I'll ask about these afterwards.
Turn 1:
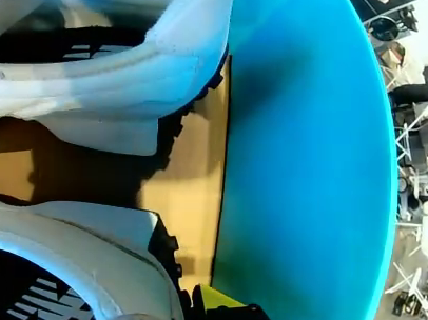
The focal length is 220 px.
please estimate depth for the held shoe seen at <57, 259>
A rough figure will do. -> 57 mm
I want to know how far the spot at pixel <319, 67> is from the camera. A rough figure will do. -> 104 mm
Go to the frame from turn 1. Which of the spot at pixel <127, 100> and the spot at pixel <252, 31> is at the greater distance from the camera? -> the spot at pixel <252, 31>
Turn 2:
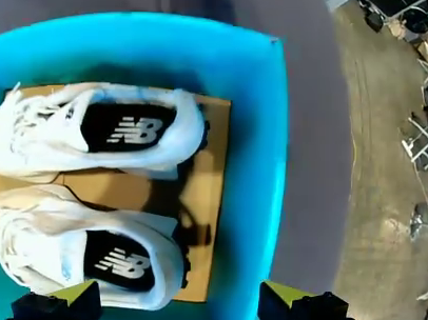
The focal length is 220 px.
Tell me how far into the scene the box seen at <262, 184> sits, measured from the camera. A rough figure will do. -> 178 mm
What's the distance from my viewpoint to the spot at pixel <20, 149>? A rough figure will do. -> 154 mm
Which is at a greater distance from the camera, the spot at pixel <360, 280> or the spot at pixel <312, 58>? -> the spot at pixel <360, 280>
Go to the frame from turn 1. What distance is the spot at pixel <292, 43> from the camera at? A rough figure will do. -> 125 mm
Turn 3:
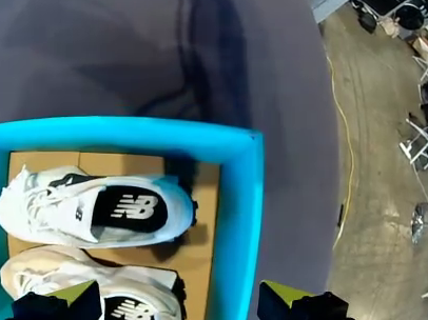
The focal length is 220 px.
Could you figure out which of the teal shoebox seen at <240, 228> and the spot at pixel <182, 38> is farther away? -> the spot at pixel <182, 38>
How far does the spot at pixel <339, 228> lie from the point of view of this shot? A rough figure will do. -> 1246 mm
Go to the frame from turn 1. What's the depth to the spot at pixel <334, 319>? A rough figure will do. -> 66 mm
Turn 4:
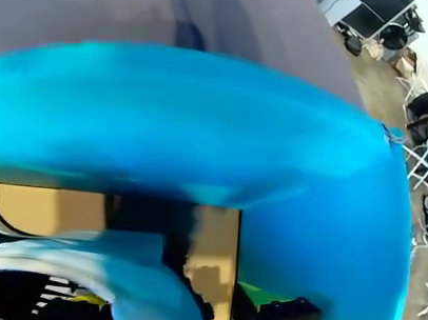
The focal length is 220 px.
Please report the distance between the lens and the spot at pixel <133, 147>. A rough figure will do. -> 72 mm
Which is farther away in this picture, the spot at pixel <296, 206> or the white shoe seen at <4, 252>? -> the spot at pixel <296, 206>
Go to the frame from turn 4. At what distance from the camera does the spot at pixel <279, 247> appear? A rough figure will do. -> 116 mm
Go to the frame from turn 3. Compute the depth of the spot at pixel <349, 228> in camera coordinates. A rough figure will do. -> 1266 mm
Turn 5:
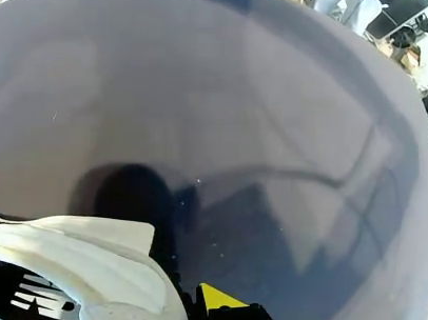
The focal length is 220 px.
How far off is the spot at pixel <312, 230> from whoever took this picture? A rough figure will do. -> 173 mm
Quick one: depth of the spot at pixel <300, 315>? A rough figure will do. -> 152 mm
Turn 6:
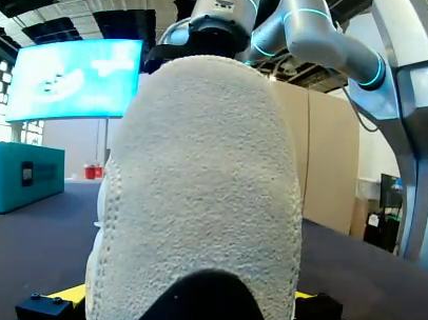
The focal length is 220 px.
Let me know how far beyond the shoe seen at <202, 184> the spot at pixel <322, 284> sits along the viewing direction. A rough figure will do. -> 111 mm
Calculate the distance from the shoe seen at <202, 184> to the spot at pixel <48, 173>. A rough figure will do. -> 615 mm
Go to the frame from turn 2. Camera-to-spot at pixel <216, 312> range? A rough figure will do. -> 213 mm
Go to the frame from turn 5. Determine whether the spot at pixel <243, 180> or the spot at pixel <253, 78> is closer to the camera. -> the spot at pixel <243, 180>
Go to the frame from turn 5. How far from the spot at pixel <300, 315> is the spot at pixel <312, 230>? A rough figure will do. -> 79 mm
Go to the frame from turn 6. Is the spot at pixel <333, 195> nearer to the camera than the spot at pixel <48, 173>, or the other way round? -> the spot at pixel <48, 173>
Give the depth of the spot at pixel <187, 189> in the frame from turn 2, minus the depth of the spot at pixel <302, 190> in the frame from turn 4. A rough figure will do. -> 170 mm
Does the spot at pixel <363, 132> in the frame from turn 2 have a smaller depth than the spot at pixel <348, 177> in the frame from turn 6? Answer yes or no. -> yes
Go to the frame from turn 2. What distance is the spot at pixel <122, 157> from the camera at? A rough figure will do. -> 176 mm
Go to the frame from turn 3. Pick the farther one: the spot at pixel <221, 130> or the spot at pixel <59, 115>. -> the spot at pixel <59, 115>
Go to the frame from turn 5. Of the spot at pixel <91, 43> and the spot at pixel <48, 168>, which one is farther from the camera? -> the spot at pixel <91, 43>
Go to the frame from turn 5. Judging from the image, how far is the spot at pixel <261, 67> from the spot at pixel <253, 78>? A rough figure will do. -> 19 mm
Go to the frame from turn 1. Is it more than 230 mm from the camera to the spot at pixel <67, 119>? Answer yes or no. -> no
